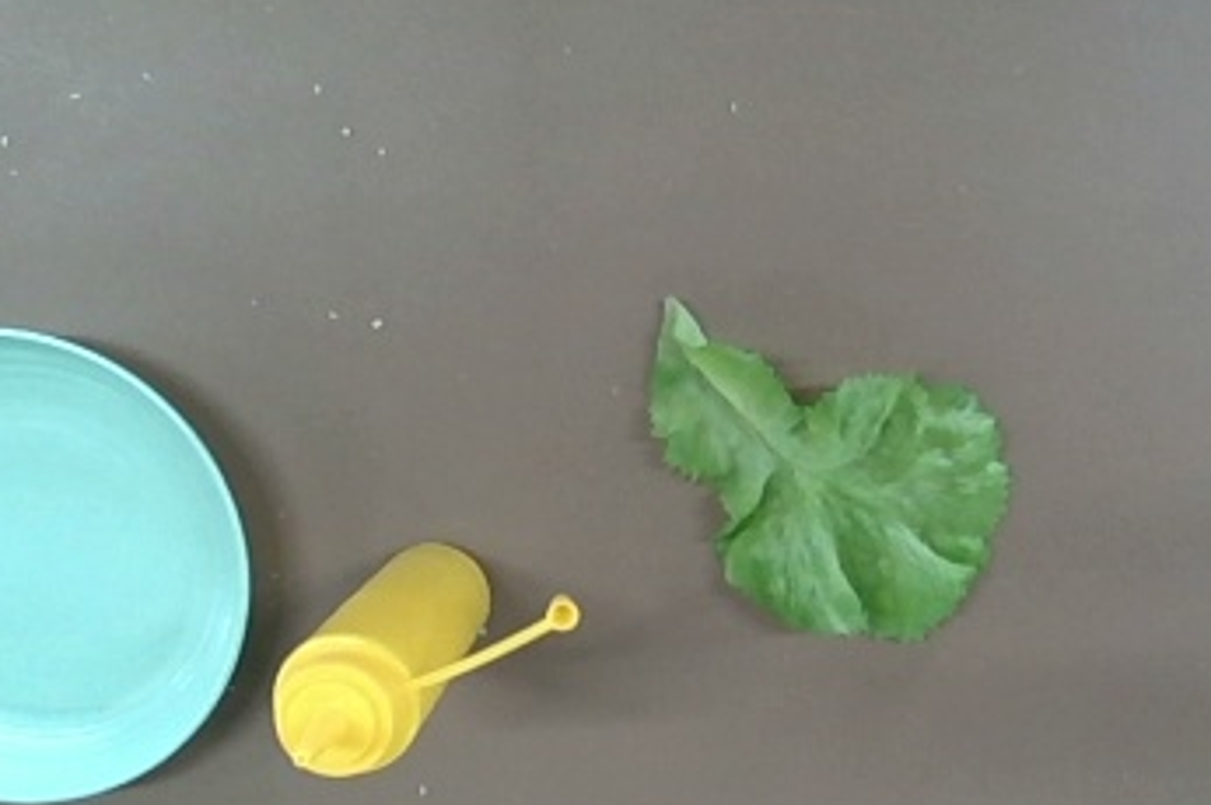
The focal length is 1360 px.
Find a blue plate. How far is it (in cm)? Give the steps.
Pixel: (5, 558)
Edges: (5, 330), (5, 799)
Apparent size = 799 - 330 = 469 px
Real size ~ 19.6 cm
Depth = focal length * real size / apparent size = 1360 * 19.6 / 469 = 56.8 cm
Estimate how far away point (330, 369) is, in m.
0.556
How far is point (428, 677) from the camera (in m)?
0.438
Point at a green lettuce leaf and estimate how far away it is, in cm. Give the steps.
Pixel: (866, 495)
Edges: (661, 440), (992, 541)
Apparent size = sqrt((992 - 661)**2 + (541 - 440)**2) = 346 px
Real size ~ 14.4 cm
Depth = focal length * real size / apparent size = 1360 * 14.4 / 346 = 56.6 cm
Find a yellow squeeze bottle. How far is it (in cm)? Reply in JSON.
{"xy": [362, 680], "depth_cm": 42.2}
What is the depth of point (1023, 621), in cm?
57.4
